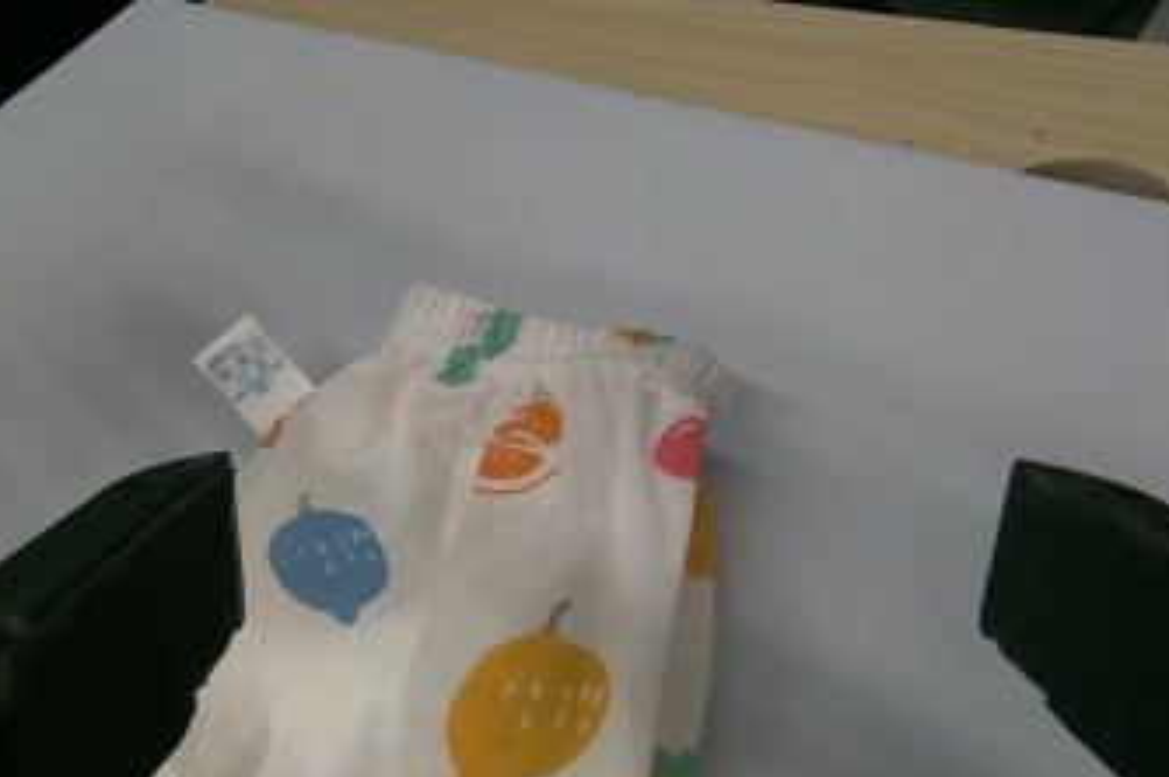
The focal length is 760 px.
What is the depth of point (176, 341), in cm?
28.3
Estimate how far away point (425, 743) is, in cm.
15.4
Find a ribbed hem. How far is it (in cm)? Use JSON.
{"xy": [446, 320], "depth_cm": 20.3}
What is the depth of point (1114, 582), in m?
0.07
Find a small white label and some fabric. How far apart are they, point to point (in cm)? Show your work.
Small white label: at (243, 362), depth ≈ 21.6 cm
Fabric: at (456, 691), depth ≈ 15.1 cm
Difference across the image ≈ 9.7 cm
Depth difference = 21.6 − 15.1 = 6.5 cm
Distance = √(difference across the image² + depth difference²) = √(9.7² + 6.5²) = 11.7 cm
